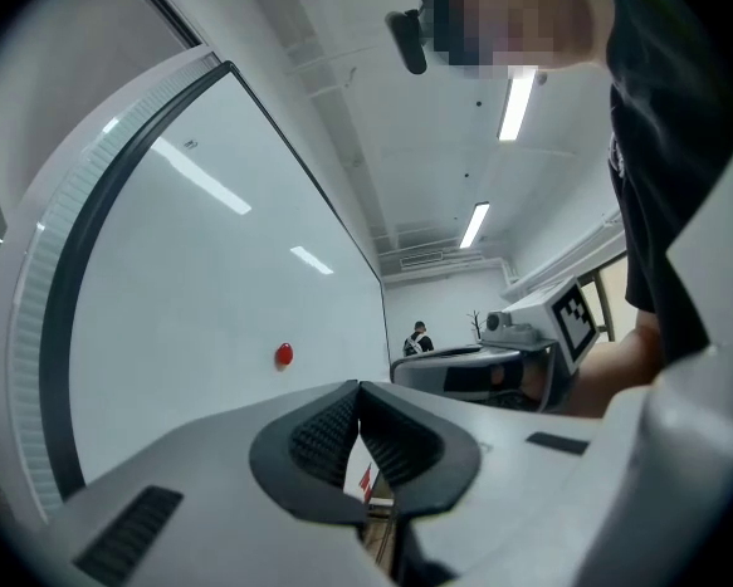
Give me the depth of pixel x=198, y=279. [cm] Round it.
15 cm, roughly.
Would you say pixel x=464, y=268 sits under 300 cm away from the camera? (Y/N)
N.
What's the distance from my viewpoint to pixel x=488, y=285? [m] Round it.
About 3.95 m from the camera.
